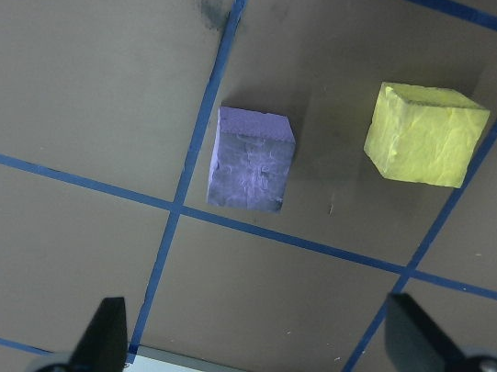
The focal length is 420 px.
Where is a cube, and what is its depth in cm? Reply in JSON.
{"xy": [425, 129], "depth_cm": 30.2}
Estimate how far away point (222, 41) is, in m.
0.339
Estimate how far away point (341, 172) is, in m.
0.382
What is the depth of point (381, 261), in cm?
42.0
